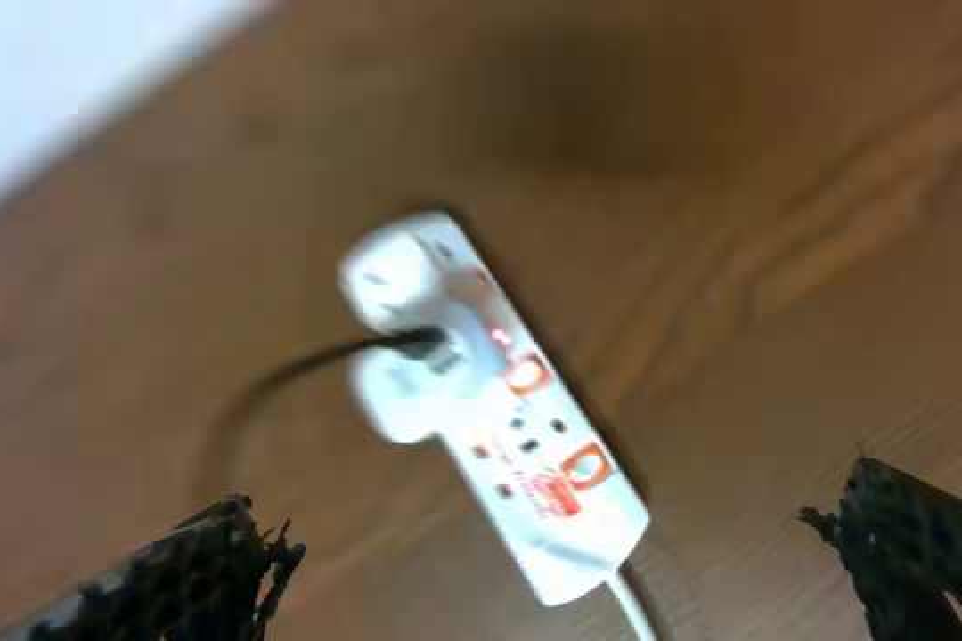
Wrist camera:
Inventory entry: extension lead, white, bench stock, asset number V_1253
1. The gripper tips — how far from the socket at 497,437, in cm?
approx 19.3 cm
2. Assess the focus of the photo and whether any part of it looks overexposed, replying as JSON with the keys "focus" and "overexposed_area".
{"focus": "blurry", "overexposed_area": true}
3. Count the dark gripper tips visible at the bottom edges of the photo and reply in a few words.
Two gripper tips
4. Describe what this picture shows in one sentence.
A white power strip with plugs in it lies on a brown wood-grain surface, with two dark gripper tips at the lower corners of the view.
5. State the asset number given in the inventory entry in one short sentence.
The asset number is V_1253.
